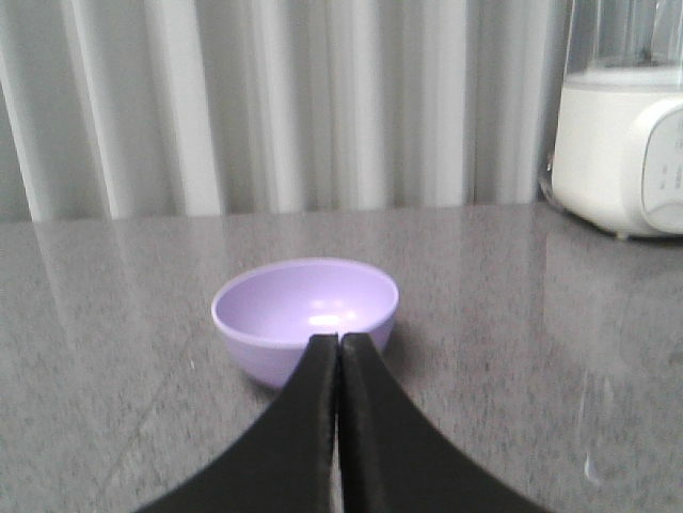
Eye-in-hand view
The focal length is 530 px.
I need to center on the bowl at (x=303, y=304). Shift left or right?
left
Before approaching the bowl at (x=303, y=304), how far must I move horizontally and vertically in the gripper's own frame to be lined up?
left by 27 mm and down by 133 mm
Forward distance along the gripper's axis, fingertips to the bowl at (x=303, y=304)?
282 mm
